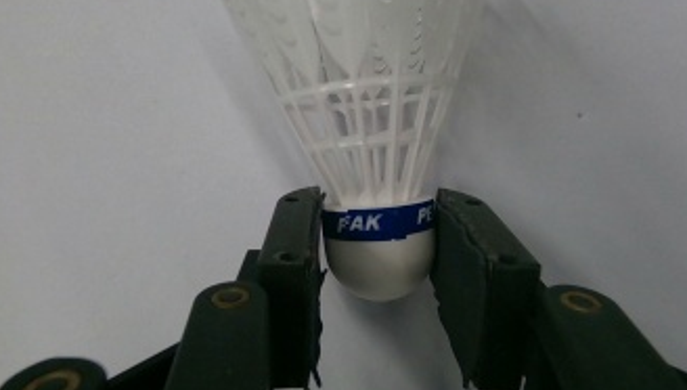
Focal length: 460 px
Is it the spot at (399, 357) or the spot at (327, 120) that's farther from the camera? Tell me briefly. The spot at (399, 357) sits farther back.
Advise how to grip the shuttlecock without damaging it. Hold it gently by the firm rounded base and avoid squeezing the thin skirt.
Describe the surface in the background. A plain, pale grey-white surface
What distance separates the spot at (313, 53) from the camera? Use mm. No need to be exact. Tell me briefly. Looks like 74 millimetres.
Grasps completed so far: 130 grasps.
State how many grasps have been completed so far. So far, 130 grasps have been completed.
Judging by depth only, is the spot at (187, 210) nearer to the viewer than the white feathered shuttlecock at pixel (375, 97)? no
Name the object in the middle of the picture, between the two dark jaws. It is a white shuttlecock with a blue band around its base.
